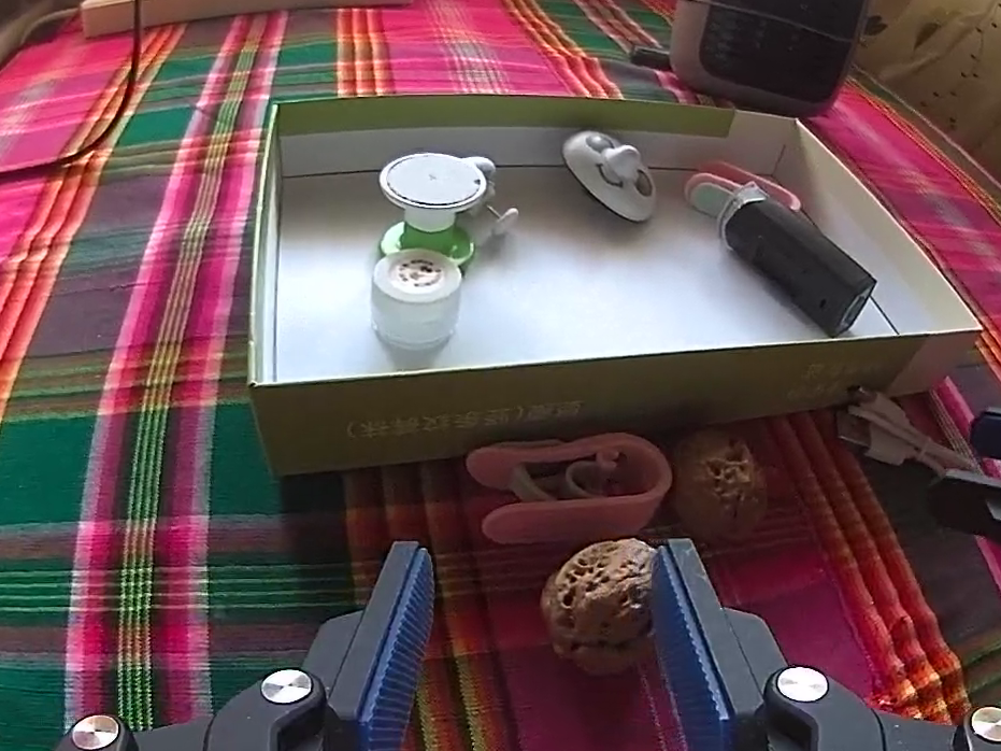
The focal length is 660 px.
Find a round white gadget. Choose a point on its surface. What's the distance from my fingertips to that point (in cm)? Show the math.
Where the fingertips would meet: pixel (538, 562), depth ≈ 13.1 cm
Round white gadget: pixel (611, 175), depth ≈ 24.6 cm
Ahead = object depth - fingertip depth = 24.6 - 13.1 = 11.5 cm
Right of the fingertips ≈ 2.8 cm
Down from the fingertips ≈ -11.7 cm
Distance = √(ahead² + right² + down²) = √(11.5² + 2.8² + (-11.7)²) = 16.6 cm
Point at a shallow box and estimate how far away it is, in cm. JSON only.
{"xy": [541, 412], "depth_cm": 16.6}
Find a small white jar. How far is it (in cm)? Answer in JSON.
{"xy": [415, 301], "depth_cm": 18.3}
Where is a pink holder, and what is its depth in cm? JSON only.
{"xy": [573, 487], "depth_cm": 16.3}
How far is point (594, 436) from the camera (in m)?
0.18
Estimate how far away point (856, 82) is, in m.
0.50
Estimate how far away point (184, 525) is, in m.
0.15
